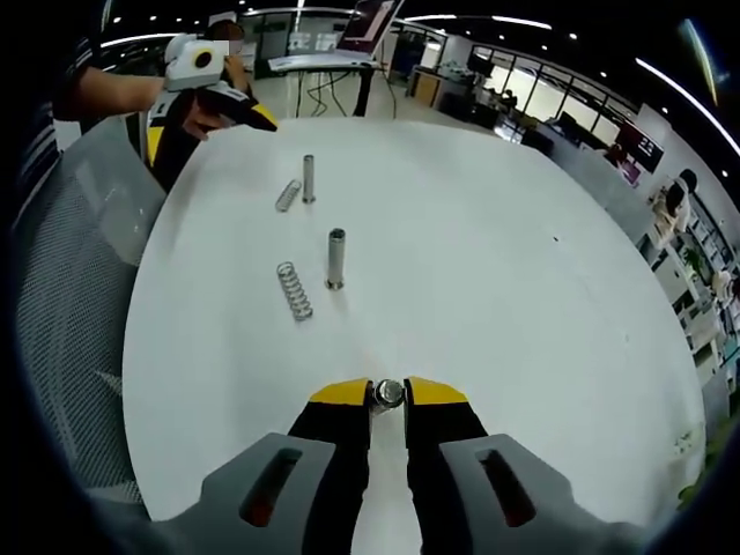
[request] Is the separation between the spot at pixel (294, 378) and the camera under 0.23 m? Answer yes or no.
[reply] yes
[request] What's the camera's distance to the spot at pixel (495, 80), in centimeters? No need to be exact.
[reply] 354
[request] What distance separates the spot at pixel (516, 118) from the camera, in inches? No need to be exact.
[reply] 144
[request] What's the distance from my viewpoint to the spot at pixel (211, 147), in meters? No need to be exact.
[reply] 0.35
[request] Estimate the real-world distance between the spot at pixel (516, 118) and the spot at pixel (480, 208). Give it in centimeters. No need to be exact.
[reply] 519
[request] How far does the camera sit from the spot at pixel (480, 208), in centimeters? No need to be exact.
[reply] 34
